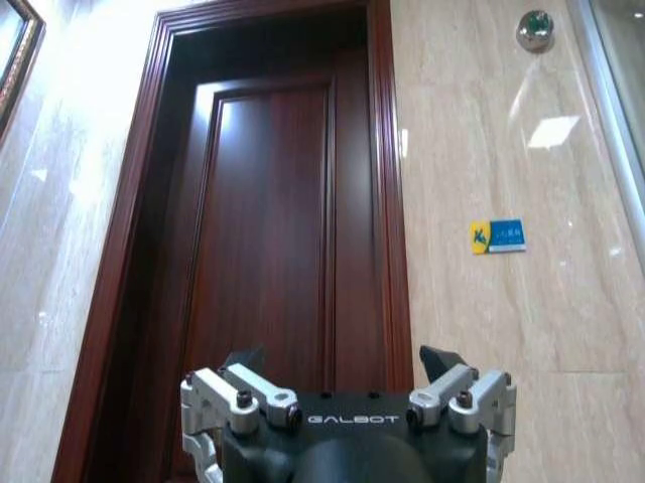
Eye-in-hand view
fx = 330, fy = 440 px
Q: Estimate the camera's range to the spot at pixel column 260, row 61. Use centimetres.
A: 113.7 cm from the camera.
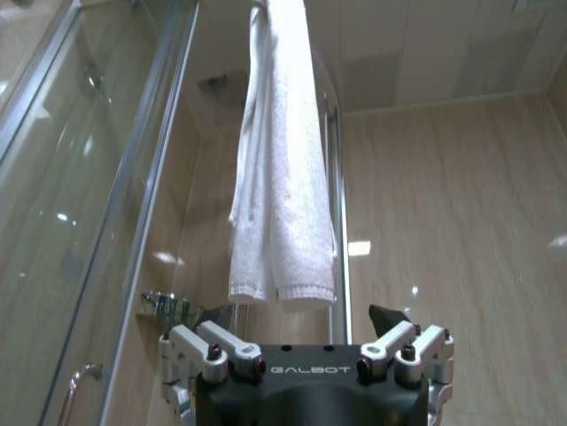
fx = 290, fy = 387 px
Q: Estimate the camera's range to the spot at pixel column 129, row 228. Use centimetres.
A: 52.0 cm from the camera.
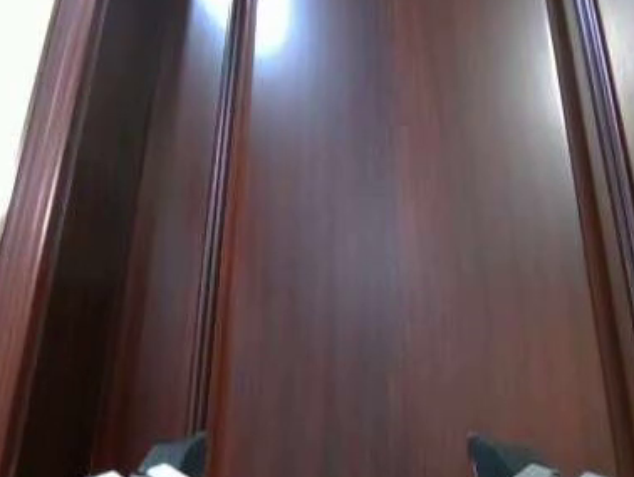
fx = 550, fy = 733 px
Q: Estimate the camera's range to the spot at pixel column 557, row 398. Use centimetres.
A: 43.5 cm from the camera.
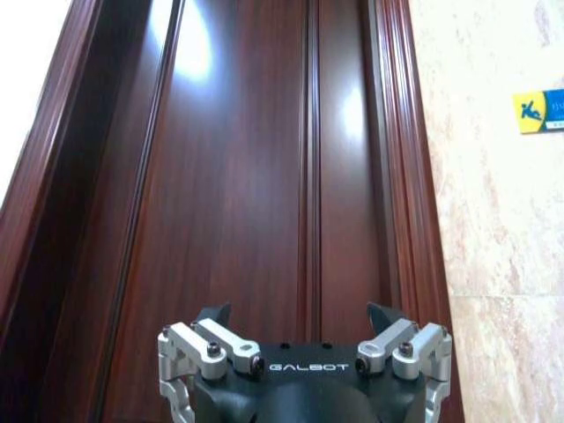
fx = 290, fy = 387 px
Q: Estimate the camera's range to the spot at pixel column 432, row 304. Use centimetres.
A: 37.6 cm from the camera.
